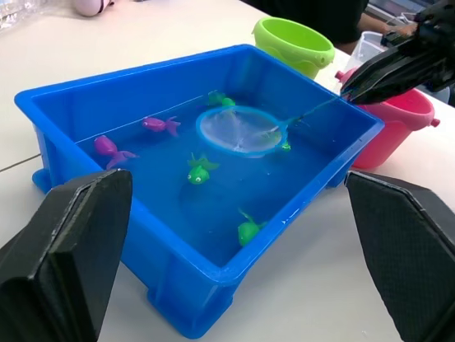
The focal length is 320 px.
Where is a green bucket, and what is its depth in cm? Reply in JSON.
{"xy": [290, 49], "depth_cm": 39.6}
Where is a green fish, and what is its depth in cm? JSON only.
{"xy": [199, 175], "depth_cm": 28.4}
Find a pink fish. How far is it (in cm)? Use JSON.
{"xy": [153, 124], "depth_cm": 31.2}
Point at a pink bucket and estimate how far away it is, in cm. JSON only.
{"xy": [406, 113], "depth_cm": 33.2}
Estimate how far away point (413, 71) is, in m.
0.265
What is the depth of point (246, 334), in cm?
22.5
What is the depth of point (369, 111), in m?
0.342
